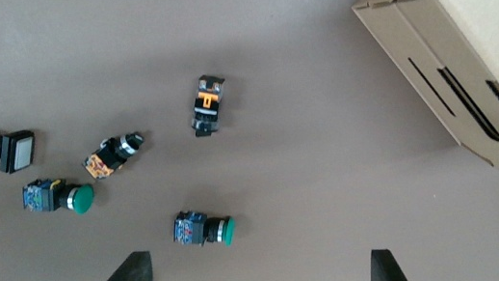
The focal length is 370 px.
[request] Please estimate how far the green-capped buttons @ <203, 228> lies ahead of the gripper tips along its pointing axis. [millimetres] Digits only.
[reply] 328
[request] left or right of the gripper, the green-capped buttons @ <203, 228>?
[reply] left
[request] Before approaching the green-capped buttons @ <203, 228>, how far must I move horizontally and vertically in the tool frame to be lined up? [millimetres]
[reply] left by 98 / down by 125
